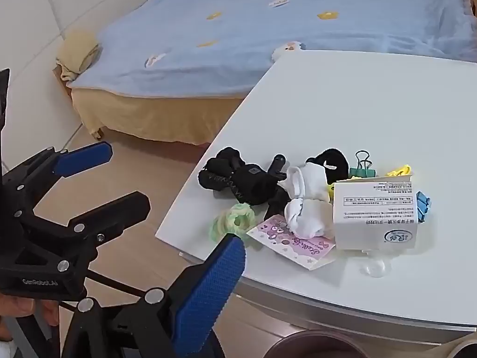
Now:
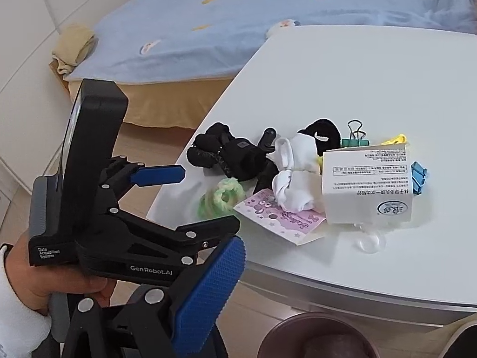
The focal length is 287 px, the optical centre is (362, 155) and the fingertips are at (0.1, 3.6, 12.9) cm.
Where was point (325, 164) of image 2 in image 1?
[336, 194]
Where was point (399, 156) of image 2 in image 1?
[406, 188]
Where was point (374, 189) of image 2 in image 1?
[382, 219]
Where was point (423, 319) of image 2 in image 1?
[421, 337]
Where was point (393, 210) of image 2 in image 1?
[398, 238]
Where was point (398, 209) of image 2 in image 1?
[403, 237]
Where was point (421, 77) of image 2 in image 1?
[424, 107]
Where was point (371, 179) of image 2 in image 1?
[379, 210]
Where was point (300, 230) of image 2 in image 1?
[312, 256]
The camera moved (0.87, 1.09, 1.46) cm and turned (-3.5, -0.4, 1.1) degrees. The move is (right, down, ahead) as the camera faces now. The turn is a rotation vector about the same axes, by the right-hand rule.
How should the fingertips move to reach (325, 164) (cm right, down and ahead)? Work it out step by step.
Same point in image 1: (336, 194)
Lens distortion: small
Corrected for the turn = (336, 194) rotated by (3.5, 0.4, -1.1) degrees = (339, 177)
Parallax in x = 339 - 325 = 14 px
Pixels from centre = 339 - 362 = -23 px
Depth = (focal length * move right - pixels from centre * move ahead) / parallax = (287 * 0.87 - (-23) * 1.46) / 14 = (249.69 - (-33.58)) / 14 = 283.27 / 14 = 20.2 cm
Right of the camera = (x - centre x) * depth / focal length = (325 - 362) * 20.2 / 287 = -2.6 cm
Down from the camera = (y - centre y) * depth / focal length = (164 - 155) * 20.2 / 287 = 0.6 cm
From the fingertips = (right, down, depth) - fingertips = (-2.6, 0.6, 20.2) - (0.1, 3.6, 12.9) = (-2.7, -3.0, 7.3) cm
Between the fingers? no
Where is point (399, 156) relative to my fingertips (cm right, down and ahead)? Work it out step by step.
Same point in image 1: (406, 188)
Lens distortion: small
Corrected for the turn = (406, 188) rotated by (3.5, 0.4, -1.1) degrees = (408, 170)
Parallax in y = 170 - 156 = 14 px
Pixels from centre = 170 - 155 = 15 px
Depth = (focal length * move down - pixels from centre * move ahead) / parallax = (287 * 1.09 - 15 * 1.46) / 14 = (312.83 - 21.9) / 14 = 290.93 / 14 = 20.8 cm
Right of the camera = (x - centre x) * depth / focal length = (399 - 362) * 20.8 / 287 = 2.7 cm
Down from the camera = (y - centre y) * depth / focal length = (156 - 155) * 20.8 / 287 = 0.1 cm
From the fingertips = (right, down, depth) - fingertips = (2.7, 0.1, 20.8) - (0.1, 3.6, 12.9) = (2.6, -3.5, 7.9) cm
Between the fingers? no
